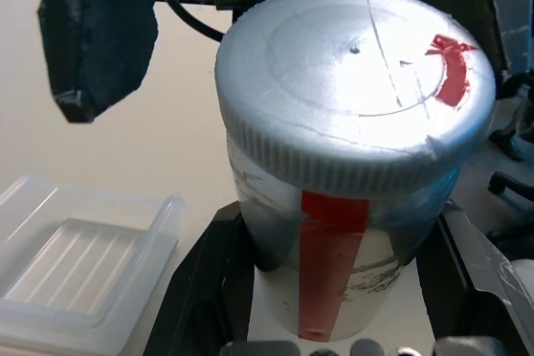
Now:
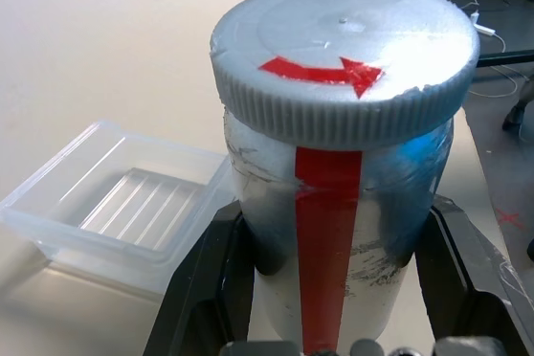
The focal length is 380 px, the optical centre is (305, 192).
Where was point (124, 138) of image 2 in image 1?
[57, 188]
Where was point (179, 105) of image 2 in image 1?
[116, 147]
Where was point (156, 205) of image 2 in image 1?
[93, 257]
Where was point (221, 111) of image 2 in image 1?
[161, 150]
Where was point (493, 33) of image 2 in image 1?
hidden
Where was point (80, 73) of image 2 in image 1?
[7, 119]
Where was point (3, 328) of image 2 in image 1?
out of view
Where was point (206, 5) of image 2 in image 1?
hidden
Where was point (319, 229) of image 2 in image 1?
moved
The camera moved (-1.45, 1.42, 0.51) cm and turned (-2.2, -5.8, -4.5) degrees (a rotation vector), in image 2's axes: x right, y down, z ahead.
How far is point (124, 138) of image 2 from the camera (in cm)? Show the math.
Same point in image 1: (57, 188)
Lens distortion: small
Without the rotation = (57, 188) rotated by (2.2, 5.8, 4.5) degrees = (110, 157)
Parallax in y = 157 − 138 = 19 px
Pixels from centre = 157 − 192 = -35 px
Depth = (focal length × move down − pixels from centre × move ahead) ÷ parallax = (380 × 1.42 − (-35) × 0.51) ÷ 19 = (539.6 − (-17.85)) ÷ 19 = 557.45 ÷ 19 = 29.3 cm
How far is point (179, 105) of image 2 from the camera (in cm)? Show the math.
Same point in image 1: (116, 147)
Lens distortion: small
Without the rotation = (116, 147) rotated by (2.2, 5.8, 4.5) degrees = (165, 122)
Parallax in y = 122 − 105 = 17 px
Pixels from centre = 122 − 192 = -70 px
Depth = (focal length × move down − pixels from centre × move ahead) ÷ parallax = (380 × 1.42 − (-70) × 0.51) ÷ 17 = (539.6 − (-35.7)) ÷ 17 = 575.3 ÷ 17 = 33.8 cm
